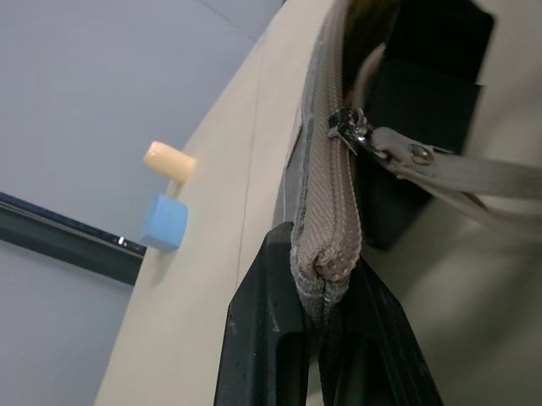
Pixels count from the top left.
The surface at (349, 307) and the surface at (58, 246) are 34.0 inches apart.
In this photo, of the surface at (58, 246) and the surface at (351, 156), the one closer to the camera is the surface at (351, 156).
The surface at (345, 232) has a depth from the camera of 2.4 inches.
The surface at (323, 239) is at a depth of 2.4 inches.
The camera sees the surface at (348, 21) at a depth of 4.2 inches.
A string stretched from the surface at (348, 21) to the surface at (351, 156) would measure 2.2 inches.
